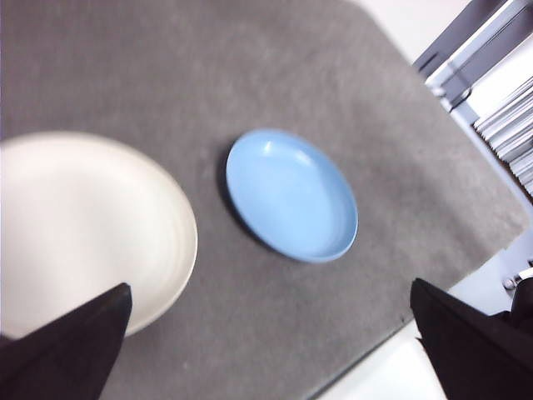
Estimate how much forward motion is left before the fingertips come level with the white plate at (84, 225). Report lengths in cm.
I'd say 21.7 cm.
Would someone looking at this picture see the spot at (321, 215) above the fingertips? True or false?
True.
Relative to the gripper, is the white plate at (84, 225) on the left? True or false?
True
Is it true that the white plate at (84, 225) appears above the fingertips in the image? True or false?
True.
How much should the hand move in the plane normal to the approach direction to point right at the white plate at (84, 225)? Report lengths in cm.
It's 17.6 cm left and 7.4 cm down in the gripper's frame.
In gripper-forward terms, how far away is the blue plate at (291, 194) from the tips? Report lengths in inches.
14.9 in from the fingertips.
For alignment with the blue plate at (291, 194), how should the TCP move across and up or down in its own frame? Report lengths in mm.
The in-plane displacement from the gripper axis to the blue plate at (291, 194) amounts to 25 mm right and 101 mm down.
